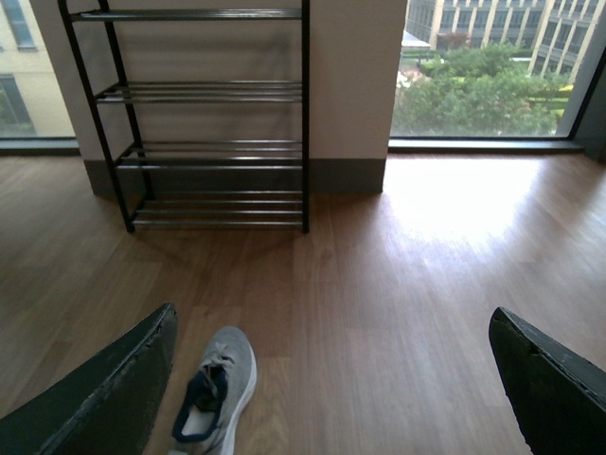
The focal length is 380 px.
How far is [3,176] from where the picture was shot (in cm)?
129.2

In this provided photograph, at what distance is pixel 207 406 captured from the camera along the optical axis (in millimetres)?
600

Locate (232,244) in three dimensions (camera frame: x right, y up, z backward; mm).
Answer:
(-184, -32, -985)

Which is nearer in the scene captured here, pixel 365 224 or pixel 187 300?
pixel 187 300

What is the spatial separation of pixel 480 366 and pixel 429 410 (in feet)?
0.47

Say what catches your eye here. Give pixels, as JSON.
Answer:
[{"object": "white wall", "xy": [350, 85]}, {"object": "window", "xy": [492, 66]}]

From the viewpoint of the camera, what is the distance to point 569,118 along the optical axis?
153.5 cm

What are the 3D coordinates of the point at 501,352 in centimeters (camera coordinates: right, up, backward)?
(5.0, -3.0, -9.4)

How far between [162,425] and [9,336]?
1.261 feet

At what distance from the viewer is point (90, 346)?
706 mm

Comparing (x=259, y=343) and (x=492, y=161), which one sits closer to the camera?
(x=259, y=343)

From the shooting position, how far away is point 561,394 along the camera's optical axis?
75 mm

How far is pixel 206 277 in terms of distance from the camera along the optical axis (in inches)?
34.36

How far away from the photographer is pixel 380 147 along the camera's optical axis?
1132 millimetres

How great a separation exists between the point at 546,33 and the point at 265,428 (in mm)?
1649

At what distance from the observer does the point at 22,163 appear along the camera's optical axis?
139.4 cm

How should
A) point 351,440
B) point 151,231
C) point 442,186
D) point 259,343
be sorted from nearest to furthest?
point 351,440 → point 259,343 → point 151,231 → point 442,186

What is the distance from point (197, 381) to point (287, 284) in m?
0.30
